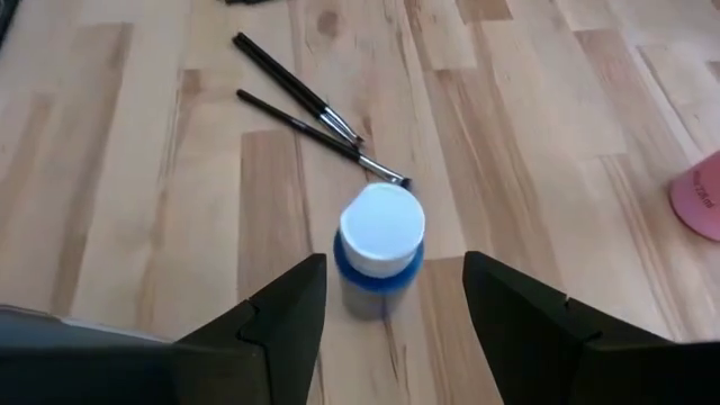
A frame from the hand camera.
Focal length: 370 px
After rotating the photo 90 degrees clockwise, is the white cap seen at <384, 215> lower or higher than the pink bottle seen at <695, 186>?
higher
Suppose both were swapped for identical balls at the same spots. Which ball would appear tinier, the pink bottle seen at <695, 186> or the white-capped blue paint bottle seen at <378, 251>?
the pink bottle
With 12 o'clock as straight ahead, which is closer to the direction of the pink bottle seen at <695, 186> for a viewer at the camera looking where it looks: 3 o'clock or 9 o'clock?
3 o'clock
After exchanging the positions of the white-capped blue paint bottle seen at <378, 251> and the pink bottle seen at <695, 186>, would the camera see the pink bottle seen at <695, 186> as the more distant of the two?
no
